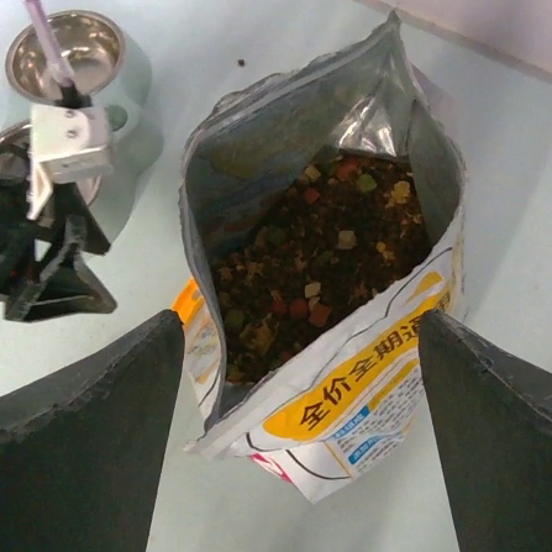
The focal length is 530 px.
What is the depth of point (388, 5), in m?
0.68
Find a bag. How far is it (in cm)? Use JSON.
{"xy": [320, 419], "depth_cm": 27.3}
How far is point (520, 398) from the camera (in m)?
0.08
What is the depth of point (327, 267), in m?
0.41
